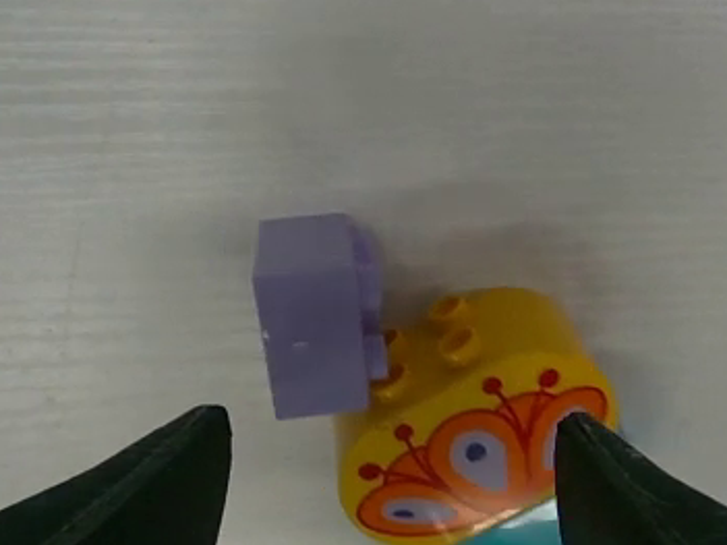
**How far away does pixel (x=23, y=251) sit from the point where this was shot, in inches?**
7.0 inches.

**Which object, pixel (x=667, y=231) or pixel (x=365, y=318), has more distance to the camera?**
Pixel (x=667, y=231).

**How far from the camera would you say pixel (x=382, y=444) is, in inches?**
6.6 inches.

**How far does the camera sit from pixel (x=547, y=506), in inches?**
7.0 inches.

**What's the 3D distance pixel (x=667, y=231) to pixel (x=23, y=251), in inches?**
5.7 inches.

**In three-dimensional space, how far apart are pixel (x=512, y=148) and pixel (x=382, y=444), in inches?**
2.8 inches.

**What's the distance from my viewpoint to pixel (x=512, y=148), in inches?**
7.0 inches.

